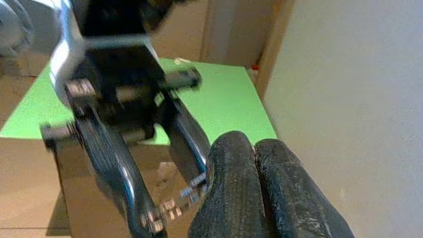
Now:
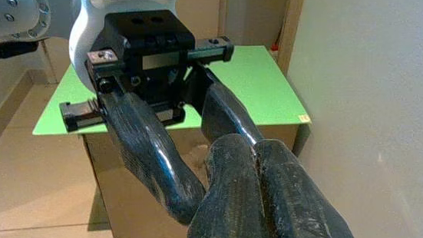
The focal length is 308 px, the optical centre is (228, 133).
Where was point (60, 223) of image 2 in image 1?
[16, 226]
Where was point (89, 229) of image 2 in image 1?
[47, 234]
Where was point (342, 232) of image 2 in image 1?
on the gripper
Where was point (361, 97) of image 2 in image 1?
[328, 135]
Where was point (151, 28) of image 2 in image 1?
moved
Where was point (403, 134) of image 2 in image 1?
[360, 176]
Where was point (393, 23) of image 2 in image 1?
[361, 72]
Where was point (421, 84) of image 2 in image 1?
[380, 134]
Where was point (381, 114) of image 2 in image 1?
[343, 154]
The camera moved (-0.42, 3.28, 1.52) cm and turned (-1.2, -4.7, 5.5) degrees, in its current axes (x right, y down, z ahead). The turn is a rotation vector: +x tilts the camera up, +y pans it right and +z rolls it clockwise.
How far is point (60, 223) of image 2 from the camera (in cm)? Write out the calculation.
Same point in image 1: (16, 226)
Lens distortion: small
Corrected for the turn = (16, 226) rotated by (1.2, 4.7, -5.5) degrees = (61, 232)
Shift in y = 232 - 223 = 9 px, too small to triangulate
Depth by eye ≈ 95.3 cm
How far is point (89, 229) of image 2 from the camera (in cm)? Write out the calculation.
Same point in image 1: (47, 234)
Lens distortion: small
Corrected for the turn = (47, 234) rotated by (1.2, 4.7, -5.5) degrees = (90, 238)
Shift in y = 238 - 229 = 9 px, too small to triangulate
Depth by eye ≈ 94.7 cm
